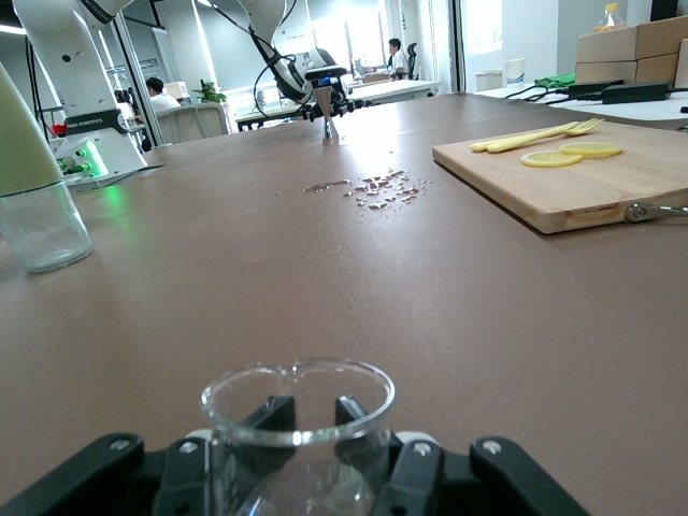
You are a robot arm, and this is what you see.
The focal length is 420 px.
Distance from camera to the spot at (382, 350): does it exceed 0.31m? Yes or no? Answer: no
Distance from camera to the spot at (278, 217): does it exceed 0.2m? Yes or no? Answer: yes
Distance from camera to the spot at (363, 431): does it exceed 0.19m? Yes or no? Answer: no
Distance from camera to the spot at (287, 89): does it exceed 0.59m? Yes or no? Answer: yes
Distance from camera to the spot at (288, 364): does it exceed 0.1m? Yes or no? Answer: yes
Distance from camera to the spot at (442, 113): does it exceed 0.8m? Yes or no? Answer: yes
